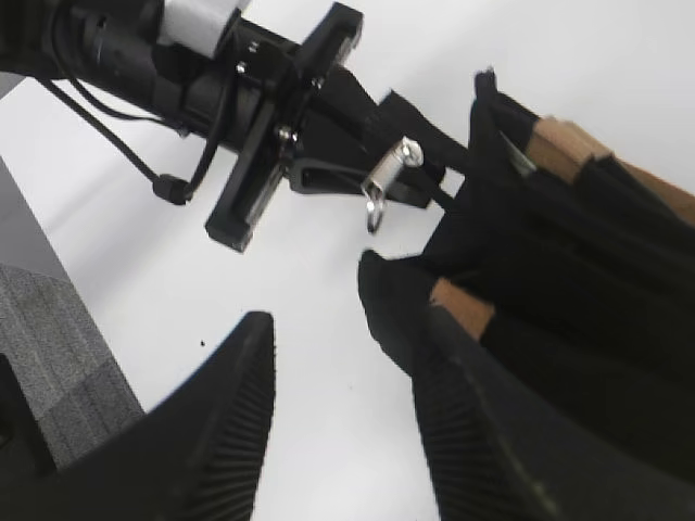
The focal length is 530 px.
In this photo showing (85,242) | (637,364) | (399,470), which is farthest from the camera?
(85,242)

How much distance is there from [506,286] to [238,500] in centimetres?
16.2

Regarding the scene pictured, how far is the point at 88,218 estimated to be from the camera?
0.497m

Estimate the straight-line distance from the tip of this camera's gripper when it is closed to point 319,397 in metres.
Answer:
0.296

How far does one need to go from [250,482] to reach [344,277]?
0.322 metres

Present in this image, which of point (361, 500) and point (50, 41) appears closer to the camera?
point (50, 41)

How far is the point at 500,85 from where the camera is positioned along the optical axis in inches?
16.92

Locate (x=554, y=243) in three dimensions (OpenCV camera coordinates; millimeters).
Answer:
(83, 1, 216)

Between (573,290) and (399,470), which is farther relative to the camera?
(399,470)

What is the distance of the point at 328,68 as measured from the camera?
0.246 metres

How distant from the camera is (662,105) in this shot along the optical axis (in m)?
0.394

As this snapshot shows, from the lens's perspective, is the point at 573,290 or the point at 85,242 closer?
the point at 573,290

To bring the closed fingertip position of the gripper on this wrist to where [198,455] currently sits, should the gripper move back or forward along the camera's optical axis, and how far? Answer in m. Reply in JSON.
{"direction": "back", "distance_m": 0.054}

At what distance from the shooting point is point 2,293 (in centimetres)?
152.8

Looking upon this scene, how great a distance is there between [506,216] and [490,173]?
0.065 feet

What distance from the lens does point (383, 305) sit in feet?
0.767

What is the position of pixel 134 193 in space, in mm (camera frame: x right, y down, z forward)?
(-198, -43, 492)

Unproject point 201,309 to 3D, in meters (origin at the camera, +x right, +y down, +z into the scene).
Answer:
(-0.124, 0.058, 0.445)

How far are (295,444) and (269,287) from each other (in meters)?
0.122

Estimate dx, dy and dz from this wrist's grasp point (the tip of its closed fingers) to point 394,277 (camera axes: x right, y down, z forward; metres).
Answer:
(0.020, -0.010, 0.108)

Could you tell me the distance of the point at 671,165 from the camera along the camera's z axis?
1.253ft

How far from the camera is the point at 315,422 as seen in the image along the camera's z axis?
1.305 ft

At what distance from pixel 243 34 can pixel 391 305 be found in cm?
13.4

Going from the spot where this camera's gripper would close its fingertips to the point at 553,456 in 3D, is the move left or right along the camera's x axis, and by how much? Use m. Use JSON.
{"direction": "right", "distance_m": 0.027}

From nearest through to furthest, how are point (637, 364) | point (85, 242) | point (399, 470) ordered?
point (637, 364), point (399, 470), point (85, 242)

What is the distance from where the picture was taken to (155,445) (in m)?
0.070

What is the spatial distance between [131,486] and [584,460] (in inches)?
2.10
